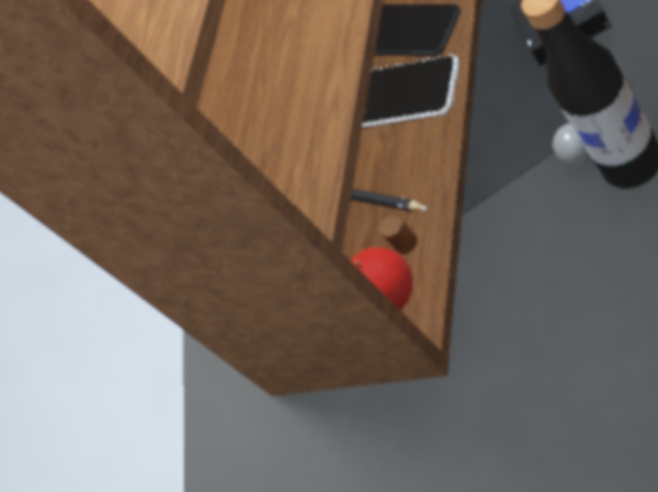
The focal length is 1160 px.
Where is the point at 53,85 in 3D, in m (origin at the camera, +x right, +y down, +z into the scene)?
(-0.171, -0.100, 0.735)

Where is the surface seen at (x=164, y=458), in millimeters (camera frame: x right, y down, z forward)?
(-294, 382, 2188)

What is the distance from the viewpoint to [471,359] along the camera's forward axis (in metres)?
1.027

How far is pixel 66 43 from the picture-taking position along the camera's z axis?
69.6 centimetres

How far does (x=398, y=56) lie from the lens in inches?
49.18

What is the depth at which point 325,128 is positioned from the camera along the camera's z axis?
37.71 inches

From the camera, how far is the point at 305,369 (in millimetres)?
1058

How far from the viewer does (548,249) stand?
1.042 metres

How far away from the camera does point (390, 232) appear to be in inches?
42.49

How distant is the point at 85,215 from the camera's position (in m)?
0.871

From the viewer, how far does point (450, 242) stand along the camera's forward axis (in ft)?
3.552

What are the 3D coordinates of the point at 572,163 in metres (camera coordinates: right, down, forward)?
(0.225, -0.076, 1.055)
